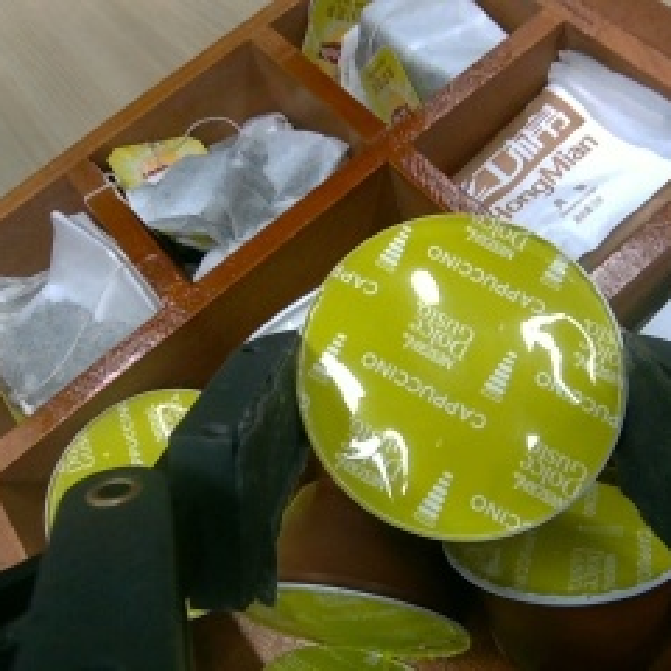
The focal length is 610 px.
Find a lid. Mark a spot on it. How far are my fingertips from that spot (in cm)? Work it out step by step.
Where the fingertips would meet: pixel (452, 370), depth ≈ 11.2 cm
Lid: pixel (465, 390), depth ≈ 8.2 cm
Ahead = object depth - fingertip depth = 8.2 - 11.2 = -3.0 cm
Right of the fingertips ≈ -0.1 cm
Down from the fingertips ≈ 0.1 cm
Straight-line distance = sqrt(ahead^2 + right^2 + down^2) = sqrt((-3.0)^2 + (-0.1)^2 + 0.1^2) = 3.0 cm
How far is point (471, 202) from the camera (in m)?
0.143
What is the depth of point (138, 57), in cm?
25.1
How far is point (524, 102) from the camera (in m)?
0.171
